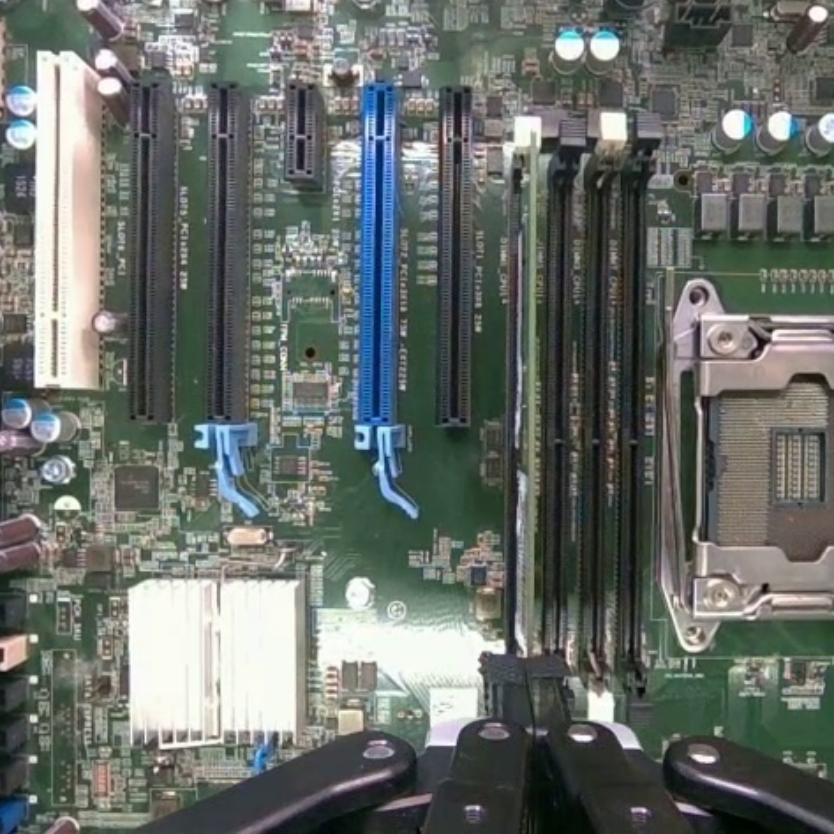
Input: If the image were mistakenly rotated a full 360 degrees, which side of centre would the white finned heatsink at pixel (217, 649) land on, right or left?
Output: Left
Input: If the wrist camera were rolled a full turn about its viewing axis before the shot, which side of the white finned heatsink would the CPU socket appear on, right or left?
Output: Right
